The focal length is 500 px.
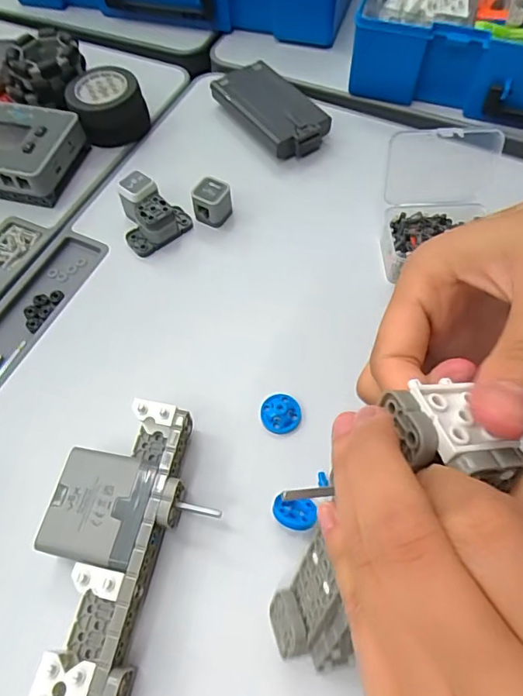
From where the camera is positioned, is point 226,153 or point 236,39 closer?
point 226,153

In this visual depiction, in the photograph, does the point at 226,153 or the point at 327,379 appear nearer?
the point at 327,379

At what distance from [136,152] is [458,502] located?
407 mm

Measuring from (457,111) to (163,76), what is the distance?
0.284m

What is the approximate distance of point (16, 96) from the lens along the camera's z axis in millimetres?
440

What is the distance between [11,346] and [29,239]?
0.093m

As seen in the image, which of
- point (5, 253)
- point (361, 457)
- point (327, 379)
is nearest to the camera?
point (361, 457)

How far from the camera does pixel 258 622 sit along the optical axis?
260 mm

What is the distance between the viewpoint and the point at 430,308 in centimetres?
18.8

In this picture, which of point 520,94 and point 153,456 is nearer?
point 153,456

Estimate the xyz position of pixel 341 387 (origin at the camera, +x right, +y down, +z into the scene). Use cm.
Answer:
(5.2, 2.6, 32.6)

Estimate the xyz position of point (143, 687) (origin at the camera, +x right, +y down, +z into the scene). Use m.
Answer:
(-0.058, 0.166, 0.245)

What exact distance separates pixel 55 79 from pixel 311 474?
1.271ft

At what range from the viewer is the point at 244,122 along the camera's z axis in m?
0.424

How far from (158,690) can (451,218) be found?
1.128 ft

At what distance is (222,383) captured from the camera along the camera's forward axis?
12.99 inches

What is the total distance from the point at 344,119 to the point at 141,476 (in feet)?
1.156

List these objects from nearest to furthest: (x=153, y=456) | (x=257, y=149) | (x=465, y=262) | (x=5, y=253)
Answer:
(x=465, y=262)
(x=153, y=456)
(x=5, y=253)
(x=257, y=149)

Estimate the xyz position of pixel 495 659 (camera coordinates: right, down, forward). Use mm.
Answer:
(45, 60, 97)

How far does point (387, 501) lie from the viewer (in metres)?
0.113

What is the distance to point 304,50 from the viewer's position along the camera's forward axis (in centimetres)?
50.5

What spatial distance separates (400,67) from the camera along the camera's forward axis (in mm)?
427

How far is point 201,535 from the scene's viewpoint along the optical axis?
0.921 feet
